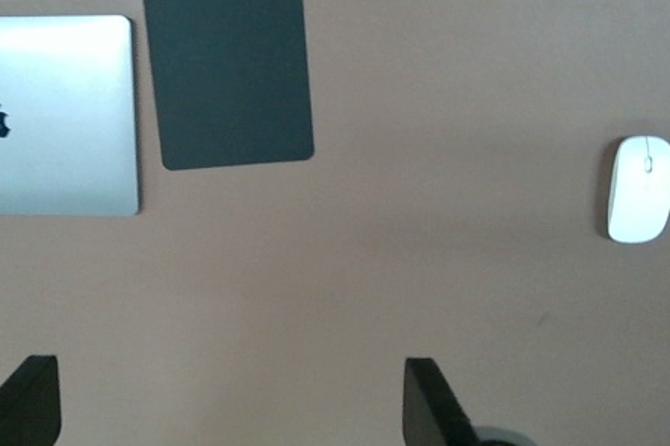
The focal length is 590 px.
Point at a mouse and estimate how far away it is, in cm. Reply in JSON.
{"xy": [645, 168], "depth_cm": 58.7}
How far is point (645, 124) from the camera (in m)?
0.603
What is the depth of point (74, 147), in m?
0.625
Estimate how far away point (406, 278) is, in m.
0.645
